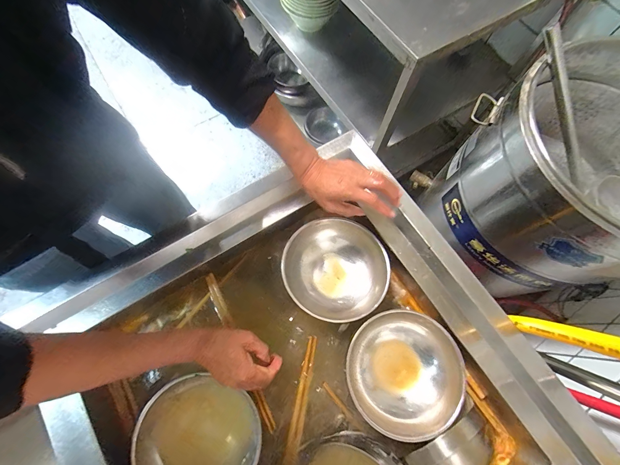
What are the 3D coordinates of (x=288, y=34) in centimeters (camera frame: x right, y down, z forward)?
(-8.2, -75.3, 108.7)

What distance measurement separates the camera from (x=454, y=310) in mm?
444

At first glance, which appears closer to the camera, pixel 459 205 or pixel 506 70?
pixel 459 205

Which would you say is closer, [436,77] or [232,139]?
[436,77]

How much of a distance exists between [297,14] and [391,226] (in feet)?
3.067

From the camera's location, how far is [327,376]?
47.5cm

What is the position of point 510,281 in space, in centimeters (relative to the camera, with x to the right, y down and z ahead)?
(54.8, 13.5, 78.3)

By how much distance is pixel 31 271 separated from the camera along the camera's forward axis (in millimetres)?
456

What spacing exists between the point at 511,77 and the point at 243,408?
4.227 feet

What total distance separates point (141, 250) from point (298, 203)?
10.63 inches

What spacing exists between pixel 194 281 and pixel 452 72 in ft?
4.160

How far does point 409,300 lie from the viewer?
519 mm

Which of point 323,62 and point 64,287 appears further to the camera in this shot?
point 323,62

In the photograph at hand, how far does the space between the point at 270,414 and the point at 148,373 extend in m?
0.210

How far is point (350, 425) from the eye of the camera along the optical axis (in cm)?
45.8

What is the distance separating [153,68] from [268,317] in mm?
1621

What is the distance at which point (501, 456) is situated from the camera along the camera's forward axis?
45.1 cm

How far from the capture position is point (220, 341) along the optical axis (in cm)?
39.1

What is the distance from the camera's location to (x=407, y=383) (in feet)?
1.561

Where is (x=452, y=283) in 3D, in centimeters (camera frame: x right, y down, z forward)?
(22.3, 7.9, 45.0)

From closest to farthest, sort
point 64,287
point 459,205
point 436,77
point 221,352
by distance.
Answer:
point 221,352 → point 64,287 → point 459,205 → point 436,77

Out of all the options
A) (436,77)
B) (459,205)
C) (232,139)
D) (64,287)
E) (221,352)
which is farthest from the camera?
(232,139)

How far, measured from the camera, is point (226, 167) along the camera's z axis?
4.535 feet
